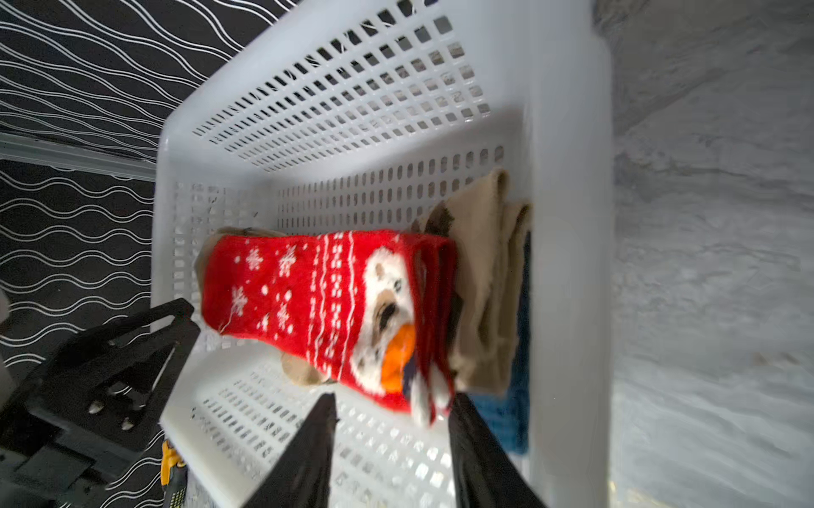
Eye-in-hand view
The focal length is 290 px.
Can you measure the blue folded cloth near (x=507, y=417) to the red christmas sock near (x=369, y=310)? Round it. roughly 7 centimeters
